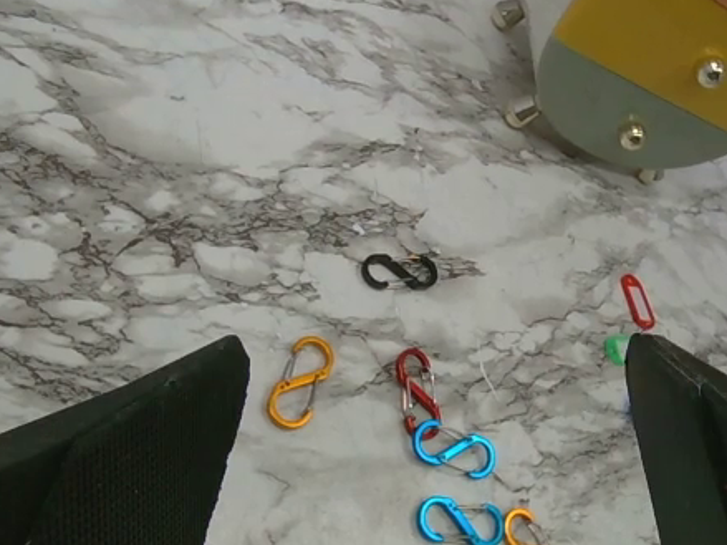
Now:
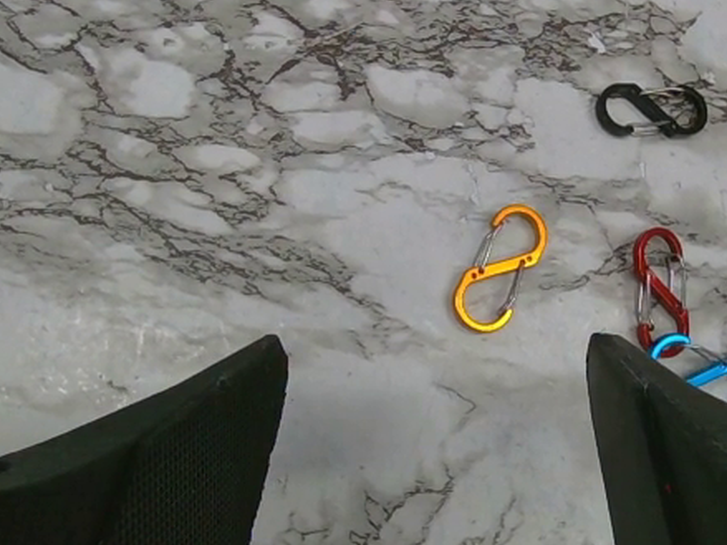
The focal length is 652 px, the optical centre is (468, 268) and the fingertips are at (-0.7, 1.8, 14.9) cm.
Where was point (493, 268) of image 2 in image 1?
[296, 381]
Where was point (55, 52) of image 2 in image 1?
out of view
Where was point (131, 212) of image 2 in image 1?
[2, 351]
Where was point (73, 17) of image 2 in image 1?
out of view
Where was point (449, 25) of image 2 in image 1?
[254, 216]
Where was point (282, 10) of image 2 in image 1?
[128, 205]
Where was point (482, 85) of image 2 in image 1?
[280, 256]
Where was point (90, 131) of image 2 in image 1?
out of view
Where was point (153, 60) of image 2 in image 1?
[23, 238]
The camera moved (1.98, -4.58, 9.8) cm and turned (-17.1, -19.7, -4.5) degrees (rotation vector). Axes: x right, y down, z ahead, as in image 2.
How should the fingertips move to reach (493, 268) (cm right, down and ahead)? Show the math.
Match in image 1: (296, 381)
Lens distortion: small
Corrected for the turn = (296, 381) rotated by (17.1, 19.7, 4.5) degrees = (525, 178)
Disparity in y = 178 - 268 = -90 px
Pixels from centre = 178 - 268 = -90 px
Depth = (focal length * move down - pixels from centre * move ahead) / disparity = (652 * (-4.58) - (-90) * 9.8) / (-90) = (-2986.16 - (-882)) / (-90) = -2104.16 / (-90) = 23.4 cm
Right of the camera = (x - centre x) * depth / focal length = (493 - 468) * 23.4 / 652 = 0.9 cm
Down from the camera = (y - centre y) * depth / focal length = (268 - 268) * 23.4 / 652 = 0.0 cm
Offset = (right, down, depth) - fingertips = (0.9, 0.0, 23.4) - (-0.7, 1.8, 14.9) = (1.6, -1.8, 8.5) cm
Between the fingers? no
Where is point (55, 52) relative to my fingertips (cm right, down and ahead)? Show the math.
Match in image 1: out of view, so can't triangulate
Depth ≈ 21.4 cm
Right of the camera ≈ -13.7 cm
Down from the camera ≈ -7.2 cm
Offset = (right, down, depth) - fingertips = (-13.7, -7.2, 21.4) - (-0.7, 1.8, 14.9) = (-13.0, -9.0, 6.5) cm
Between the fingers? no
